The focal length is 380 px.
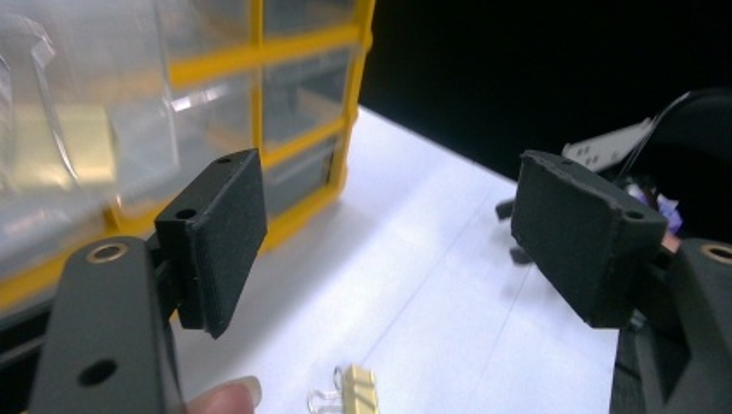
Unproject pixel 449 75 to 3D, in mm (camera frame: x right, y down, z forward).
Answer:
(308, -474, 1345)

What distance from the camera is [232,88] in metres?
0.261

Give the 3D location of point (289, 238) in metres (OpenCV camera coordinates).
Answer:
(-0.084, 0.036, 0.417)

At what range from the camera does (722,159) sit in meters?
0.902

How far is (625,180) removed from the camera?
37.1 cm

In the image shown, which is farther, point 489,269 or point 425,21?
point 425,21

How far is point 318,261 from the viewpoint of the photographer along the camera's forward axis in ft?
1.312

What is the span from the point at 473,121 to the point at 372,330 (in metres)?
1.173

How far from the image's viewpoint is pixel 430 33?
1315mm

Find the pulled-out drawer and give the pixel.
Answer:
(69, 130)

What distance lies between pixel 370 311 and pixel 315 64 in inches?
9.15

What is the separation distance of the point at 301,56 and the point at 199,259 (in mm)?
265

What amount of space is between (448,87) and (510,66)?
0.747 feet

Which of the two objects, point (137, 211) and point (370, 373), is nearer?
point (137, 211)

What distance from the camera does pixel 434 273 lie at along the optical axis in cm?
41.9

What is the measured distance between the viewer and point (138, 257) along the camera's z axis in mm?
69

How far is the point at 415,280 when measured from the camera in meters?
0.405

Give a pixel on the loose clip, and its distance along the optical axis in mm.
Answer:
[359, 388], 289 mm

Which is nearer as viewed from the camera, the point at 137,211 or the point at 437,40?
the point at 137,211
